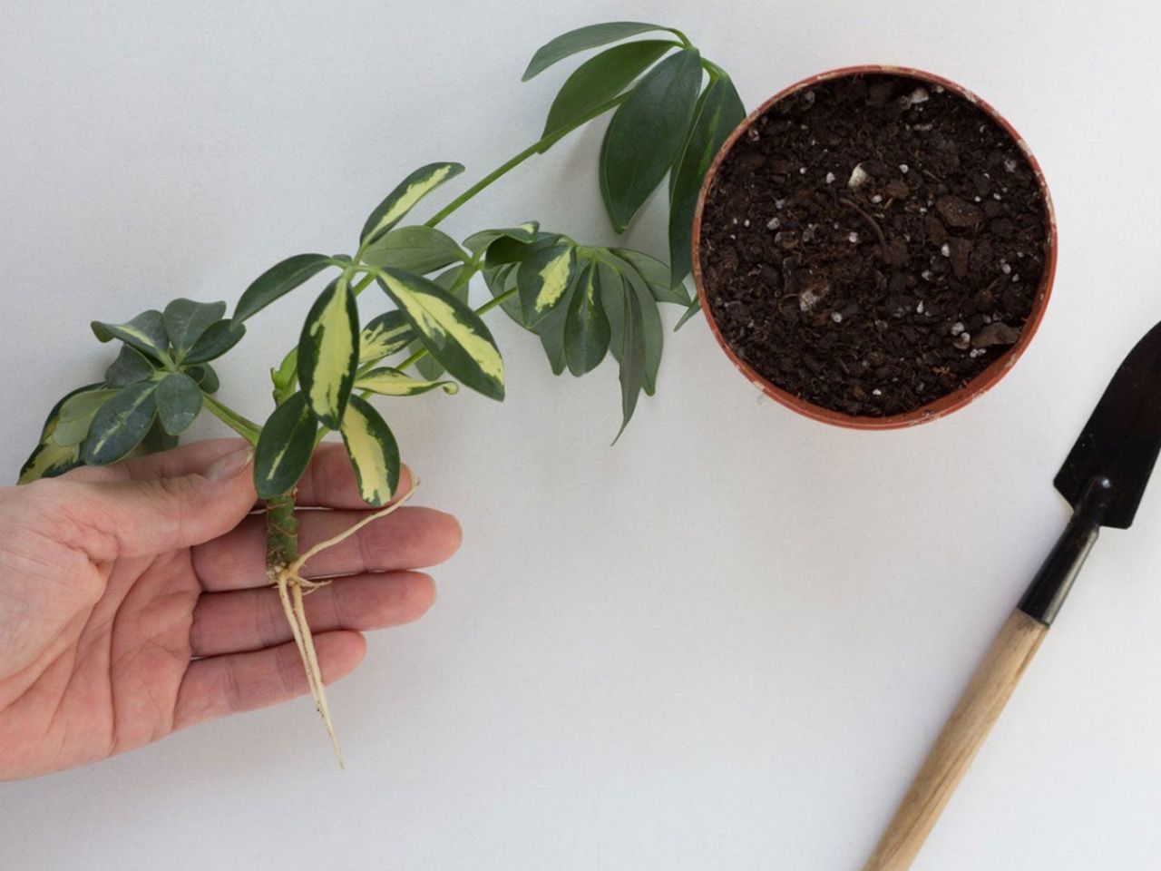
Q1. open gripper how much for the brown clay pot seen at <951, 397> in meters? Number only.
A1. 0.106

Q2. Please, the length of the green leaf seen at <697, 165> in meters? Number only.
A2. 0.064

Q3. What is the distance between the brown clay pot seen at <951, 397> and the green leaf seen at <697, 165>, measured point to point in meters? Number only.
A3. 0.103

